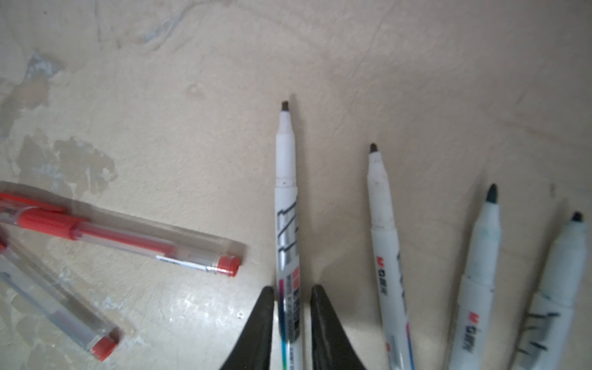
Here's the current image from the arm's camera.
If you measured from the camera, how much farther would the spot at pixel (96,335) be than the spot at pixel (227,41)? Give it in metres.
0.021 m
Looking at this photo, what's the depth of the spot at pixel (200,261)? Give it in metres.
0.100 m
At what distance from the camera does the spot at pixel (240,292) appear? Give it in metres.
0.104 m
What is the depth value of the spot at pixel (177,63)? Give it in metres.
0.099 m
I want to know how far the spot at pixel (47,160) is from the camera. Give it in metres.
0.113 m
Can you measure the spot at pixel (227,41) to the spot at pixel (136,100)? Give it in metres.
0.053 m
